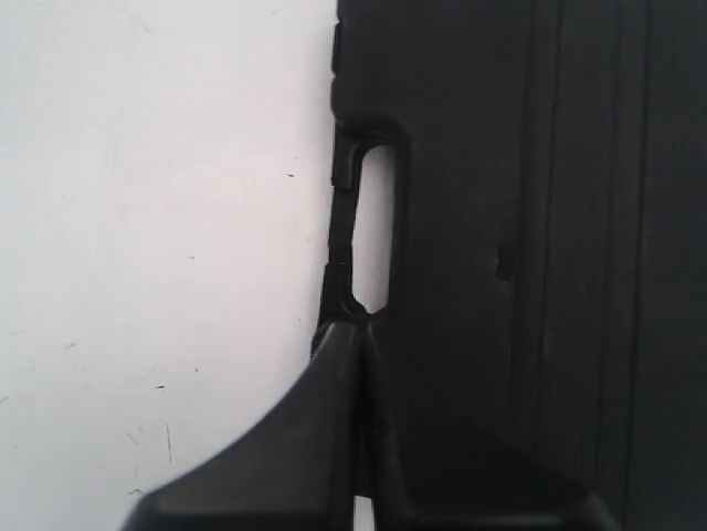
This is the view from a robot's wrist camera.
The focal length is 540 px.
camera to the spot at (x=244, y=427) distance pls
The camera is 35.0 centimeters from the spot at (x=244, y=427).
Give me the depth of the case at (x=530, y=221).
Roughly 25.6 centimeters.
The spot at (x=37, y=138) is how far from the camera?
Its depth is about 39.5 centimeters.
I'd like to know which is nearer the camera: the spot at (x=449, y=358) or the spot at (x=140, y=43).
I'd say the spot at (x=449, y=358).
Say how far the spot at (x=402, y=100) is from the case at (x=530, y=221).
Just about 8.7 centimeters.
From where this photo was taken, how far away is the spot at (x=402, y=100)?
About 27.3 centimeters.
